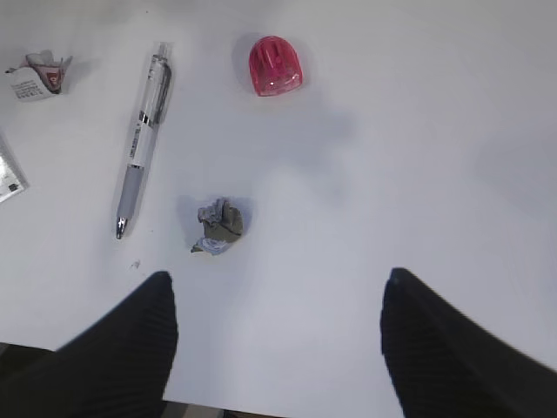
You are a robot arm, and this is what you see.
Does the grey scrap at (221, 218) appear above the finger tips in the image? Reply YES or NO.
YES.
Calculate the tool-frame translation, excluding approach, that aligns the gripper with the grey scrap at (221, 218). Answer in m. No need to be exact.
Left: 0.04 metres, down: 0.07 metres.
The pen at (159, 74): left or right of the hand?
Left.
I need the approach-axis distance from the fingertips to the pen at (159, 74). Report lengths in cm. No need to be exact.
23 centimetres.
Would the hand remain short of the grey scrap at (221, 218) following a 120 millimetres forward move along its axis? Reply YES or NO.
YES.
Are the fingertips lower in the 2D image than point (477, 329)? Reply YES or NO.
NO.
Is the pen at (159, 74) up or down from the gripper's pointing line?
Up.
